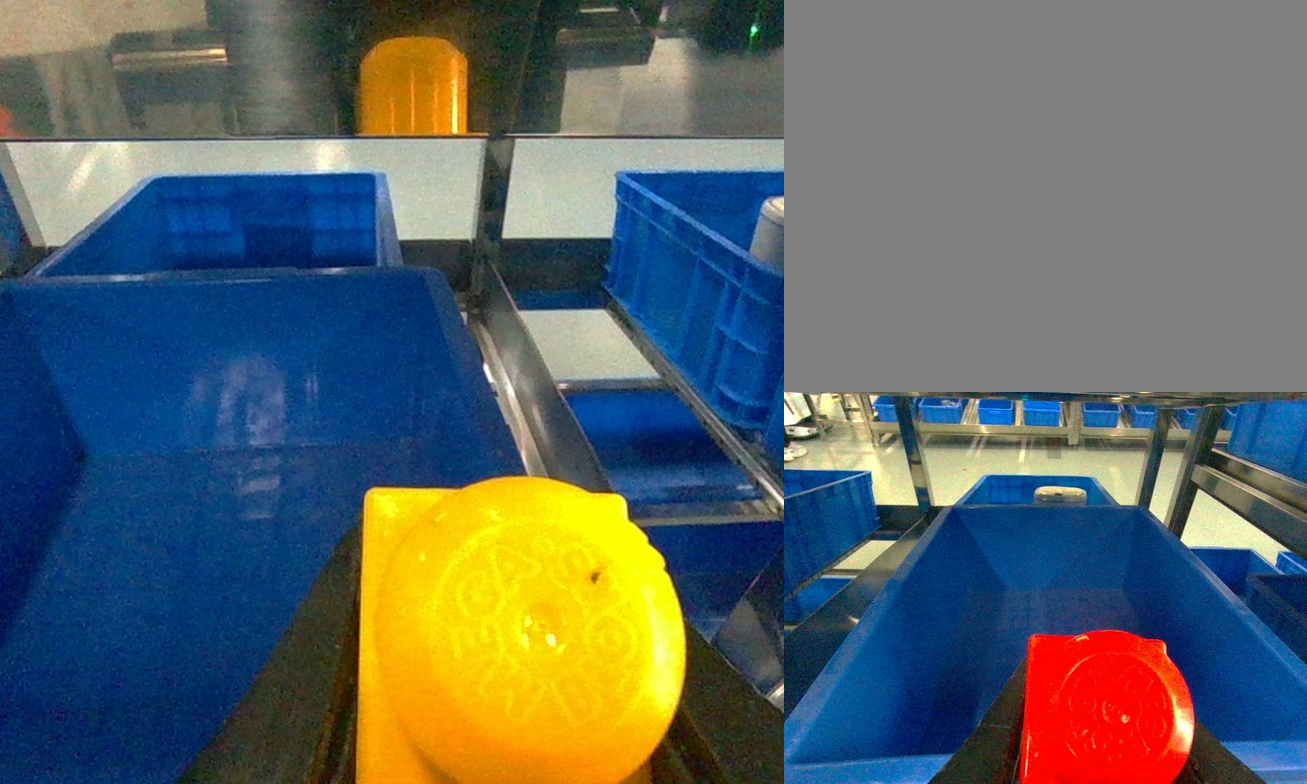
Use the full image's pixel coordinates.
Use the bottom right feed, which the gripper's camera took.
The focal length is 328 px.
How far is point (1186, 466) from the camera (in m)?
0.899
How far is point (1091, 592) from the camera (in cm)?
65.6
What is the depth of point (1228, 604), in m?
0.321
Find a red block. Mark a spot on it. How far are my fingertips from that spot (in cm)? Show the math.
Where the fingertips would meet: pixel (1082, 670), depth ≈ 10.1 cm
Red block: pixel (1107, 706), depth ≈ 6.2 cm
Forward = object depth - fingertip depth = 6.2 - 10.1 = -3.9 cm
Right of the fingertips ≈ 0.1 cm
Down from the fingertips ≈ -0.2 cm
Distance = √(forward² + right² + down²) = √((-3.9)² + 0.1² + (-0.2)²) = 3.9 cm
